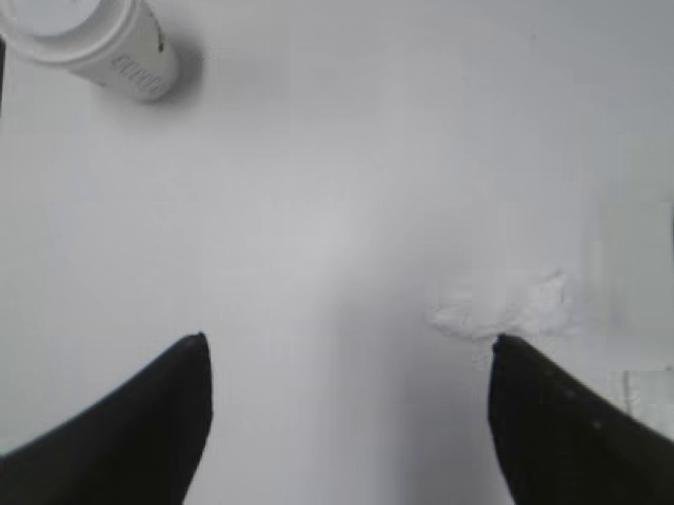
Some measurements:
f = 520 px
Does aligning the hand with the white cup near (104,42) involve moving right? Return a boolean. False
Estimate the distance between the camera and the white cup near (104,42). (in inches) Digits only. 11.5
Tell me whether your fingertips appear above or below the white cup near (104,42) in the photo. Below
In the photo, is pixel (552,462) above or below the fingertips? Below
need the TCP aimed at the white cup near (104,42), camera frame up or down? up
